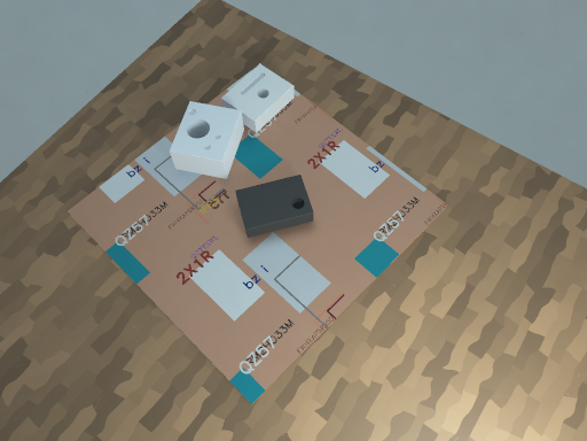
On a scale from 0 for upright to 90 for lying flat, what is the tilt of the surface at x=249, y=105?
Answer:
approx. 90 deg
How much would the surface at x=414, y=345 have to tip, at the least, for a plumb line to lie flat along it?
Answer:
approx. 90 deg
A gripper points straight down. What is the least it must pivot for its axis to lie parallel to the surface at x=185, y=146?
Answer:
approx. 90 deg
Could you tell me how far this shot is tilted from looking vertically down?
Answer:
approx. 28 deg
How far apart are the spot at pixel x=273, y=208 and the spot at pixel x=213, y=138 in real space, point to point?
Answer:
approx. 156 mm
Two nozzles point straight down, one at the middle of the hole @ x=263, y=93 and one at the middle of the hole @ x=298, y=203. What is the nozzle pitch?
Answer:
approx. 228 mm
